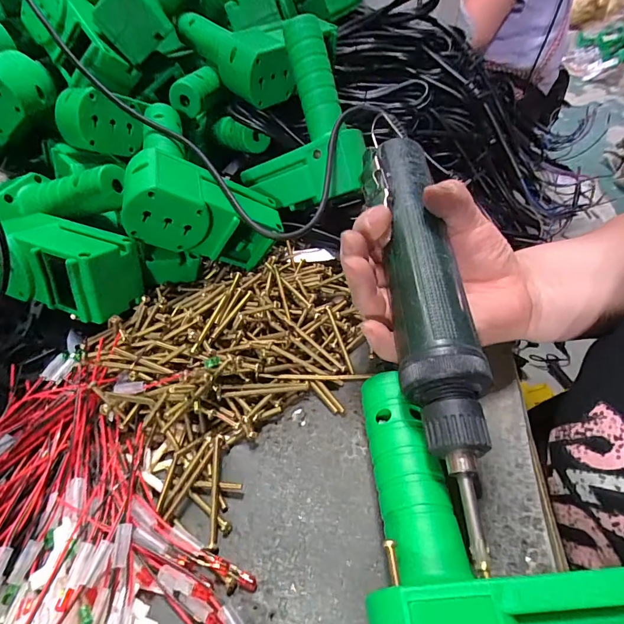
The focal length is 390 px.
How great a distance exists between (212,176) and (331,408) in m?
0.198

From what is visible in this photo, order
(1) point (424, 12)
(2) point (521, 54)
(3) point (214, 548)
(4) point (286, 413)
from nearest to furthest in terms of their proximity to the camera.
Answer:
(3) point (214, 548), (4) point (286, 413), (1) point (424, 12), (2) point (521, 54)

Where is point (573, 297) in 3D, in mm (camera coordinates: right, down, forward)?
(172, -10, 258)

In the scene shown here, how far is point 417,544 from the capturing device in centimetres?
16.1

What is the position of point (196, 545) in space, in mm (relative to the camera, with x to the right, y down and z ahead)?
(-59, 119, 199)

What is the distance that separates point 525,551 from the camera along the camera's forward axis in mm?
194

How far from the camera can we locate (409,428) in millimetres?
194

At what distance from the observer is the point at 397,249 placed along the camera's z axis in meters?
0.224

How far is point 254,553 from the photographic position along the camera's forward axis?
0.202 m

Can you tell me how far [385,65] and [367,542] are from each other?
1.556ft

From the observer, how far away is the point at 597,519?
184 mm

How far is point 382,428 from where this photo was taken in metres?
0.200

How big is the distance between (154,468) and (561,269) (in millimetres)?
294

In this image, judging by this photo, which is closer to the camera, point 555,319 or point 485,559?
point 485,559

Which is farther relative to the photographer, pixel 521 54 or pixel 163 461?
pixel 521 54

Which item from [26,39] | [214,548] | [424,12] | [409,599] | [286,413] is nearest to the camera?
[409,599]

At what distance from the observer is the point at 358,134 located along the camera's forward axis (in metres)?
0.338

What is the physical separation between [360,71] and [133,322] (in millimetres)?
381

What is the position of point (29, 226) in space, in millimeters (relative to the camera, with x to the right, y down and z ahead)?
(-203, -62, 283)

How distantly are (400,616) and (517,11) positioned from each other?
130.9cm

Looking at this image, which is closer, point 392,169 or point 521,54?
point 392,169

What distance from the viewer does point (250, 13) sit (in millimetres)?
394

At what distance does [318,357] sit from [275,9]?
0.357 meters
